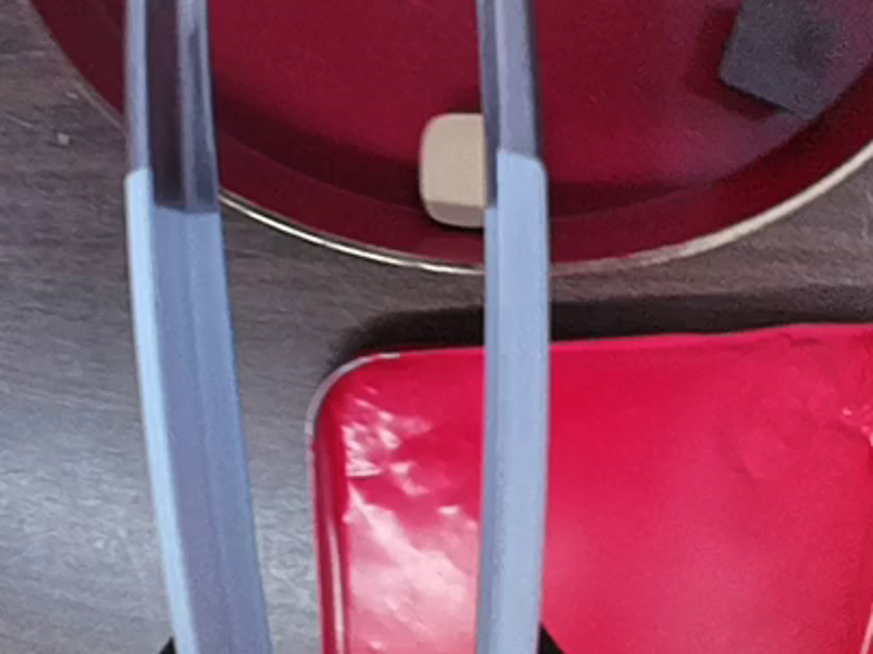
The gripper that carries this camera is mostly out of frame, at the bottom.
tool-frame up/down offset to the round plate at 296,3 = up: 7cm
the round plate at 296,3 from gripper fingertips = 15cm
